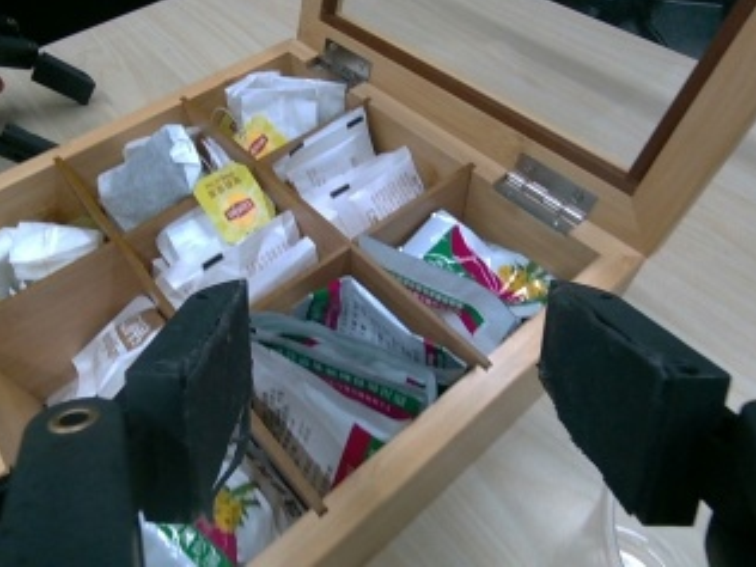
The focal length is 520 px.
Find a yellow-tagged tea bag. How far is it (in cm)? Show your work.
Position in the image: (238, 204)
Edge pixels: (215, 172), (255, 232)
Size in pixels = √((255 - 215)² + (232 - 172)²) = 72 px
Physical size ≈ 3.2 cm
Depth = focal length × physical size / size in pixels = 520 × 3.2 / 72 = 23.1 cm
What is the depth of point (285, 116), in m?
0.27
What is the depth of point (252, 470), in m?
0.18
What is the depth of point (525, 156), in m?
0.22
